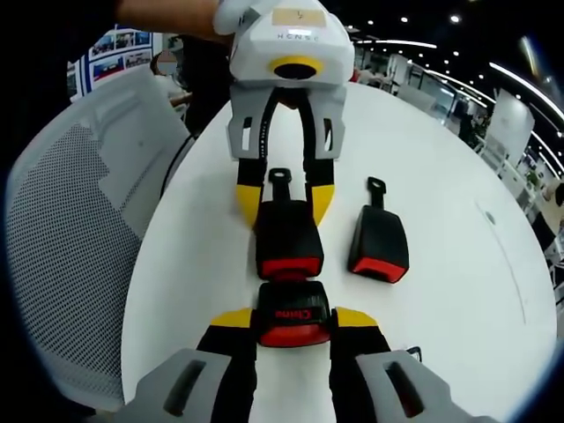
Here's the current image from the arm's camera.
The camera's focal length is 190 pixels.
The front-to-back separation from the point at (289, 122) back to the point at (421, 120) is 10.8 inches.
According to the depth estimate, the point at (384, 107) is 25.9 inches from the camera.
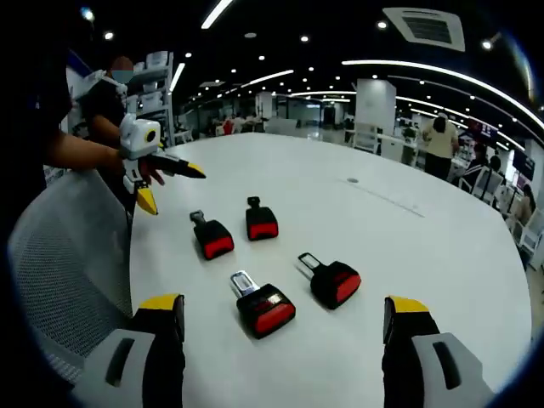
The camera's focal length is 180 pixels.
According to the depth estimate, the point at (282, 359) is 5.3 inches from the camera.
